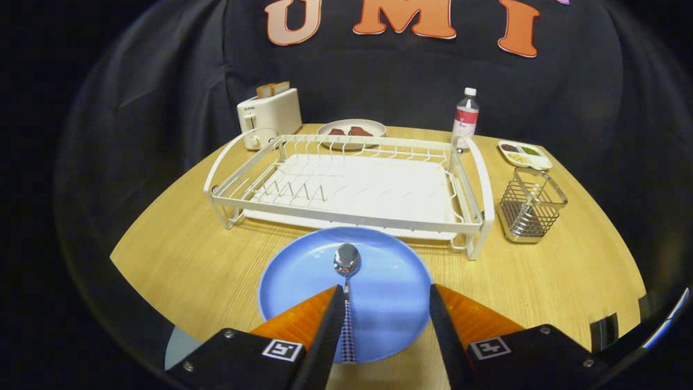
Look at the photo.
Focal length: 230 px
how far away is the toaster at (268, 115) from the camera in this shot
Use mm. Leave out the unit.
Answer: 527
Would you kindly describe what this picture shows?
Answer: A gripper reaches toward a spoon on a blue plate, with a white dish rack, a toaster, a bottle and a metal basket on a wooden table in front of a dark curtain.
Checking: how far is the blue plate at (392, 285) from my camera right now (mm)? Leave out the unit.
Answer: 223
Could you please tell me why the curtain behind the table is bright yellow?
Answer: The curtain behind the table is actually dark, close to black, rather than bright yellow.
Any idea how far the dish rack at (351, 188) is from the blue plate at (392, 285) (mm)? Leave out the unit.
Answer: 235
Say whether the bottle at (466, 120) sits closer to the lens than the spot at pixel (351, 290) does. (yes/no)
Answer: no
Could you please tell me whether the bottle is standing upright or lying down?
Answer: Standing upright
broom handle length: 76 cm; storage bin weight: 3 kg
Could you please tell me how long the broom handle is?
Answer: The broom handle is 76 cm long.
